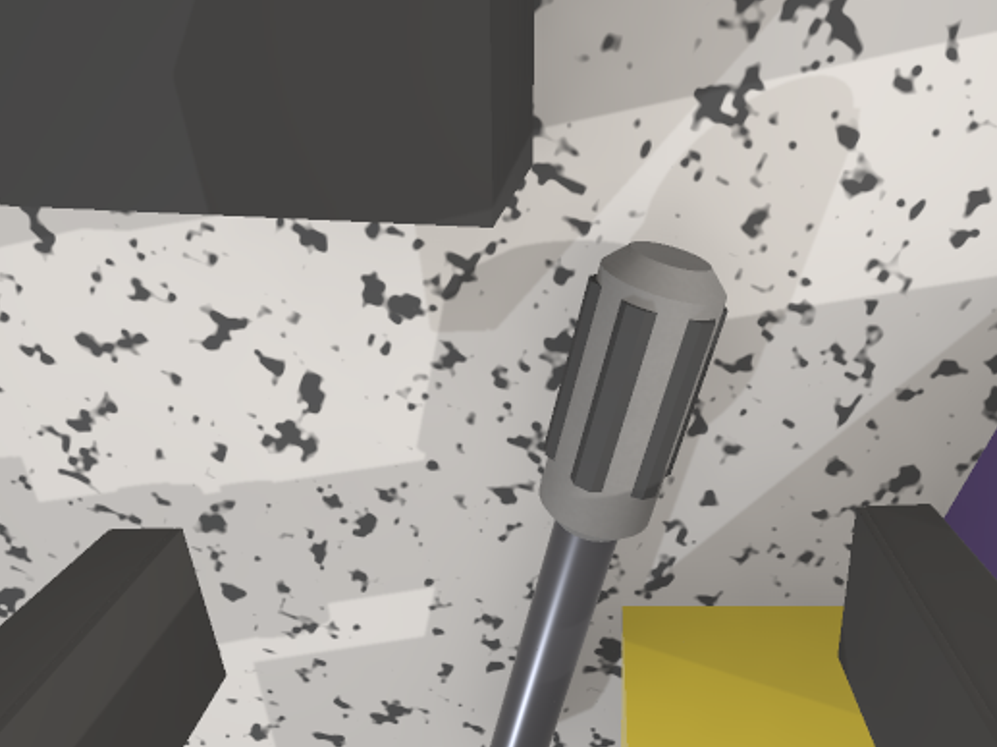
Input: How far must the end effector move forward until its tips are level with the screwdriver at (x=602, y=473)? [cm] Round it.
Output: approximately 1 cm
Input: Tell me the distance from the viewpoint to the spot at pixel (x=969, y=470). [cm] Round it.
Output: approximately 11 cm
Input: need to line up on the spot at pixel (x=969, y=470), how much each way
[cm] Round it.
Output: right: 7 cm, up: 0 cm
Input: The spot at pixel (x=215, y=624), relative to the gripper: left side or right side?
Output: left
